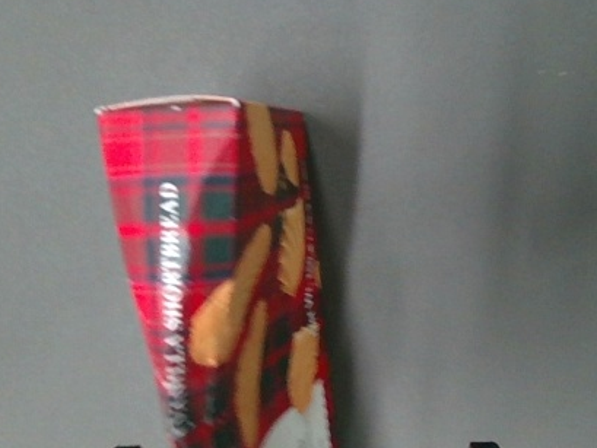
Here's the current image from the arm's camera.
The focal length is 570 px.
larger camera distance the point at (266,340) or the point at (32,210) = point at (32,210)
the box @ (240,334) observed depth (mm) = 180
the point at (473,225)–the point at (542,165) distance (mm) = 40
